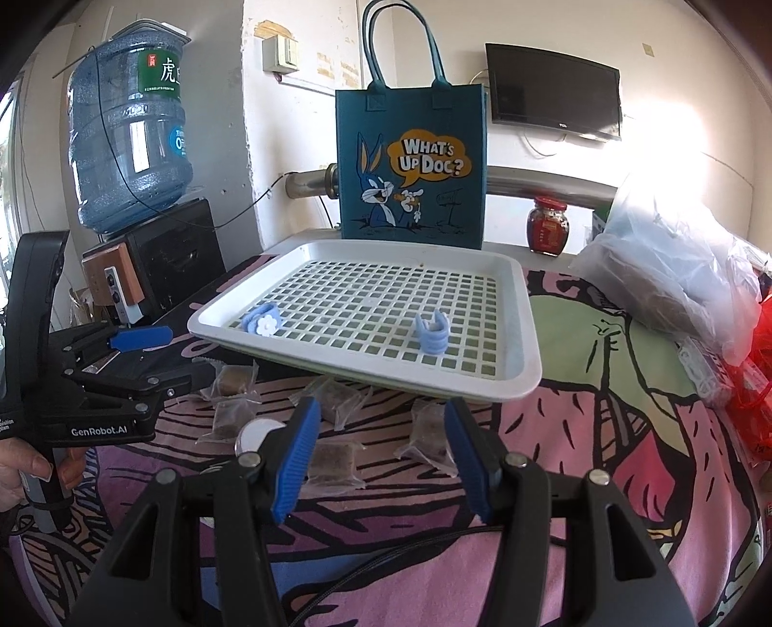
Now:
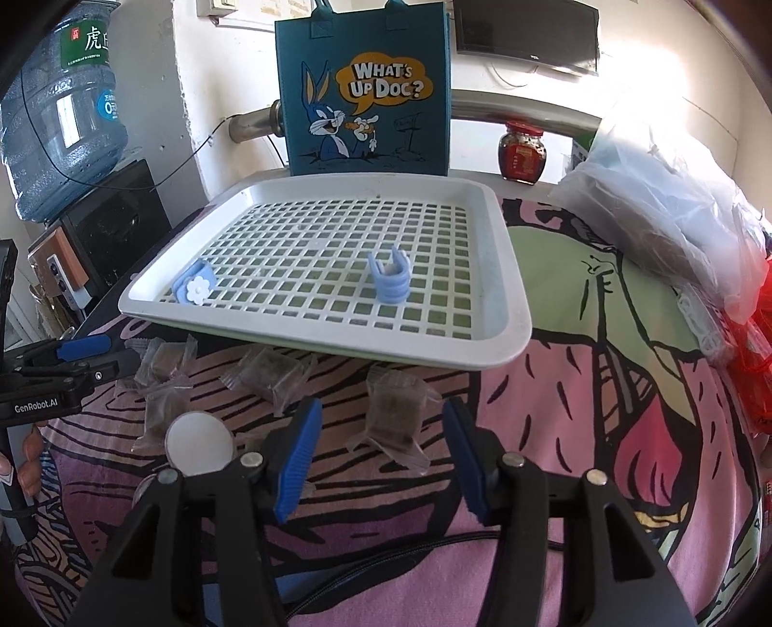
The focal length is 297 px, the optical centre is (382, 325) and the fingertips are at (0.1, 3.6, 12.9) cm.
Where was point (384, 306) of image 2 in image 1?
[426, 355]
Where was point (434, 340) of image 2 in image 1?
[464, 378]
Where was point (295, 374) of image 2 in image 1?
[353, 400]
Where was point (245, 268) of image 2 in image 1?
[307, 315]
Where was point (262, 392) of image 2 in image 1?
[325, 413]
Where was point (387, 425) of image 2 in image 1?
[427, 440]
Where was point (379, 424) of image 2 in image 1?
[420, 440]
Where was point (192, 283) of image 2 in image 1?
[262, 320]
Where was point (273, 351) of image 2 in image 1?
[337, 382]
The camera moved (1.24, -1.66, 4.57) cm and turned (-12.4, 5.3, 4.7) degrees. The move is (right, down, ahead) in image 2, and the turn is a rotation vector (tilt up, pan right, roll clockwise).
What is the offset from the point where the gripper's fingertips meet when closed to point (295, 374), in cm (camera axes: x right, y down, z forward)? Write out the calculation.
In image 1: (353, 400)
Lens distortion: small
Without the rotation = (353, 400) rotated by (12.4, -5.3, -4.7) degrees = (330, 338)
Parallax in y = 338 − 374 = -36 px
Pixels from centre = 338 − 325 = 13 px
Depth = (focal length × move down − pixels from centre × move ahead) ÷ parallax = (297 × (-1.66) − 13 × 4.57) ÷ (-36) = (-493.02 − 59.41) ÷ (-36) = -552.43 ÷ (-36) = 15.3 cm
Right of the camera ≈ -4.7 cm
Down from the camera ≈ 2.6 cm
From the fingertips = (right, down, depth) − fingertips = (-4.7, 2.6, 15.3) − (0.1, 3.6, 12.9) = (-4.8, -1.0, 2.4) cm
Between the fingers? no
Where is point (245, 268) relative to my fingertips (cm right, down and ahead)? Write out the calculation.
In image 1: (307, 315)
Lens distortion: too large to triangulate
Depth ≈ 23.5 cm
Right of the camera ≈ -11.9 cm
Down from the camera ≈ -5.0 cm
From the fingertips = (right, down, depth) − fingertips = (-11.9, -5.0, 23.5) − (0.1, 3.6, 12.9) = (-12.0, -8.6, 10.6) cm
Between the fingers? no
